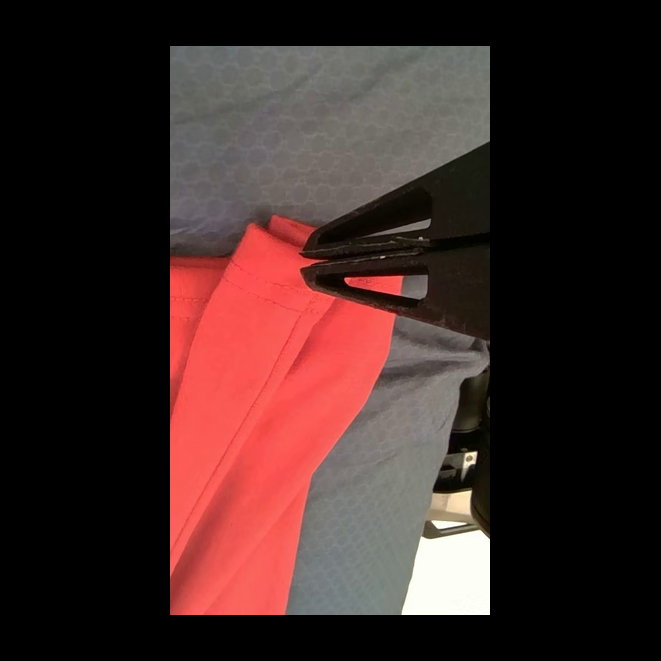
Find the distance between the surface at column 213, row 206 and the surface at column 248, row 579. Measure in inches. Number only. 7.4
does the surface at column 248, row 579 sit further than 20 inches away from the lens No
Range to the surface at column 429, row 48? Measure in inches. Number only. 5.7
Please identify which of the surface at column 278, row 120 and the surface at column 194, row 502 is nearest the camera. surface at column 278, row 120
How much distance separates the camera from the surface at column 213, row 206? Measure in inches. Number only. 5.5
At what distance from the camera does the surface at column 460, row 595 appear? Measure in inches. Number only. 44.1
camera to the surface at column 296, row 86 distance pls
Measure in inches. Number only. 5.3
